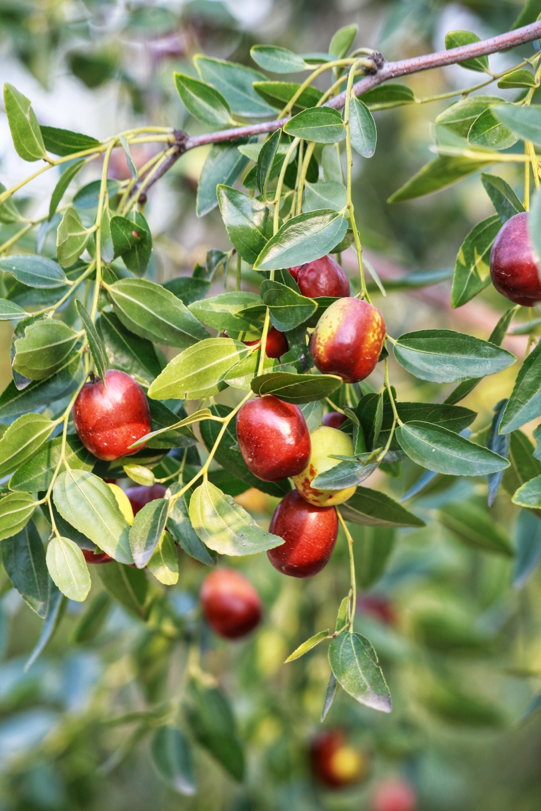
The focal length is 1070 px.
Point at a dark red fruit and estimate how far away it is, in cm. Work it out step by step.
Position in the image: (302, 536)
Edge pixels: (299, 577), (302, 496)
Span in pixels = √((302 − 299)² + (577 − 496)²) = 81 px
Real span ≈ 2.6 cm
Depth = focal length × real span / span in pixels = 1070 × 2.6 / 81 = 34.3 cm
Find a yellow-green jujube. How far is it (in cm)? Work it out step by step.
Position in the image: (324, 464)
Edge pixels: (317, 506), (331, 428)
Span in pixels = √((331 − 317)² + (506 − 428)²) = 79 px
Real span ≈ 2.6 cm
Depth = focal length × real span / span in pixels = 1070 × 2.6 / 79 = 35.2 cm
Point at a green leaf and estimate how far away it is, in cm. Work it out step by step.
Position in the image: (449, 355)
Edge pixels: (394, 350), (514, 360)
Span in pixels = √((514 − 394)² + (360 − 350)²) = 120 px
Real span ≈ 3.9 cm
Depth = focal length × real span / span in pixels = 1070 × 3.9 / 120 = 34.8 cm
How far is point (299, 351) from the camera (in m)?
0.35
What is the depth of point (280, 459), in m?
0.33
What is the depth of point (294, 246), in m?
0.33
